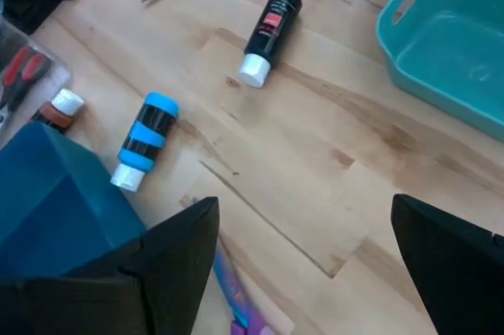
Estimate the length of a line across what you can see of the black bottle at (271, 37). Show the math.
Actual size ≈ 3.1 cm
Opposite edges: (253, 28), (282, 43)
Apparent size = √((282 − 253)² + (43 − 28)²) = 33 px
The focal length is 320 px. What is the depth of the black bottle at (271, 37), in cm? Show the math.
Distance from the camera = focal length × actual size ÷ apparent size = 320 × 3.1 ÷ 33 = 30.1 cm
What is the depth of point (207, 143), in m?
0.316
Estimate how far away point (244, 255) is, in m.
0.268
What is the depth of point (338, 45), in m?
0.305
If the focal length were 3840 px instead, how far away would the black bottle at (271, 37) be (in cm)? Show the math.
Distance from the camera = focal length × actual size ÷ apparent size = 3840 × 3.1 ÷ 33 = 360.7 cm
